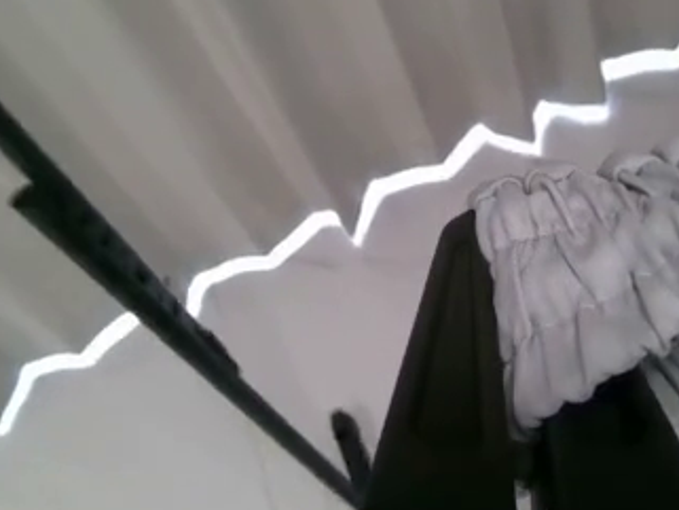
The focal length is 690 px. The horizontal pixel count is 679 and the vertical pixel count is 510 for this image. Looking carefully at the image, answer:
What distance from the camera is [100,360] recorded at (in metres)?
1.487

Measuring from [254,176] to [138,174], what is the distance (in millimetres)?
204

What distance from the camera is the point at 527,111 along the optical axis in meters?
1.359

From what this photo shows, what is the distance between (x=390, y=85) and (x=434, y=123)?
5.34 inches

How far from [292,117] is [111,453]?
2.298 feet

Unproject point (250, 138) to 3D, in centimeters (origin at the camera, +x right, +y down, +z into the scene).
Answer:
(-15.1, -21.3, 128.2)

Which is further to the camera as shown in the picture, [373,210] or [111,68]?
[373,210]

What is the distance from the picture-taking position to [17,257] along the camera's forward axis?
1.303m

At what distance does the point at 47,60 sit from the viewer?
3.615ft

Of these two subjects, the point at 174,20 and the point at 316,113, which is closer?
the point at 174,20

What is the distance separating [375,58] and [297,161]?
242 mm

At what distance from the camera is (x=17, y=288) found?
1.354 metres

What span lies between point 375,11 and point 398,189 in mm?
404

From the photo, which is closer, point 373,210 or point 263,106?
point 263,106

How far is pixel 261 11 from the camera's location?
3.710 feet

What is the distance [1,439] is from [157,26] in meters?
0.880

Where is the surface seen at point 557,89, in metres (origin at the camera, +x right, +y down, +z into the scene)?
(0.466, -0.349, 1.385)

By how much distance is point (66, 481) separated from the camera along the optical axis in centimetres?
132.9

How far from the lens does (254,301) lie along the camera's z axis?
1.429 meters

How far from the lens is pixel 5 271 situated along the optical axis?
1.320 metres

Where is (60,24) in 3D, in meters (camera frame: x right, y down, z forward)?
(-0.402, -0.341, 1.071)
